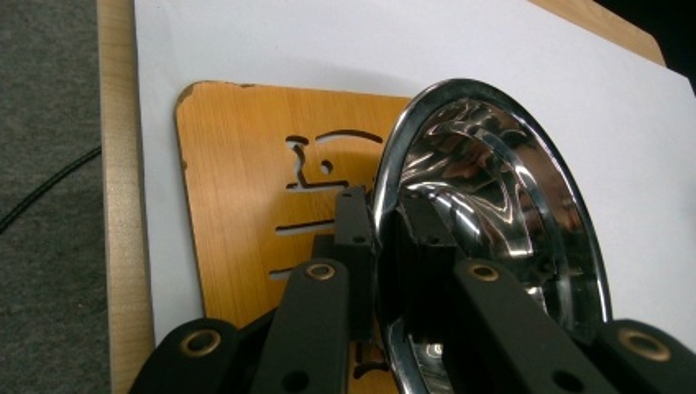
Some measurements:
Is it the case that pixel <255, 137> is closer to the camera than pixel <473, 293>?
No.

how far away is pixel <255, 137> from pixel <73, 135>
(Unit: mm)
774 mm.

Need the closer of pixel <233, 102> and pixel <73, 135> to the camera.
Pixel <233, 102>.

distance from pixel <53, 335> to pixel <442, 143> (mm)?
759 mm.

What's nearer the camera in this picture, pixel <442, 143> or pixel <53, 335>?
Pixel <442, 143>.

depth from camera for pixel <365, 240>
(Unit: mm)
82 mm.

